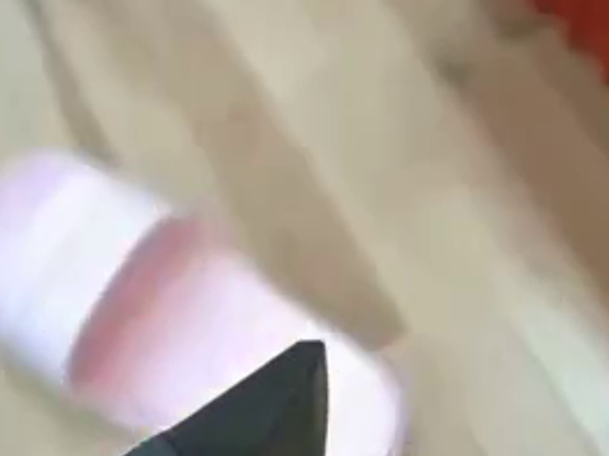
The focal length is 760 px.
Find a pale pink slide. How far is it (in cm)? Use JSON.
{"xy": [122, 301], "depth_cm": 34.9}
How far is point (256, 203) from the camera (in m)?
0.41
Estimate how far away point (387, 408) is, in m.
0.33
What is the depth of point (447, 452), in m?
0.35
